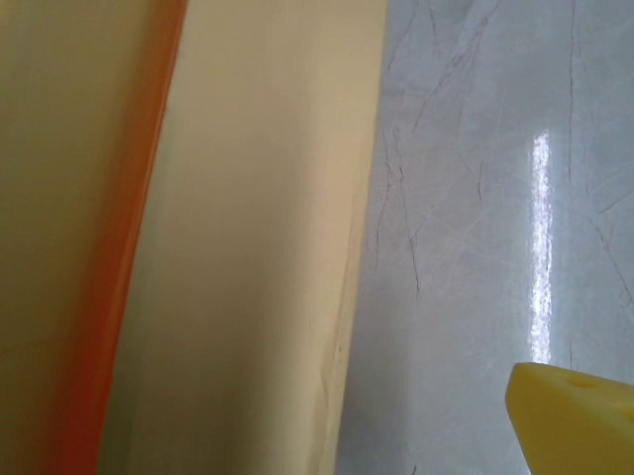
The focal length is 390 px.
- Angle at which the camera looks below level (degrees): 79°
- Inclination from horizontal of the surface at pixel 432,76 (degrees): 0°
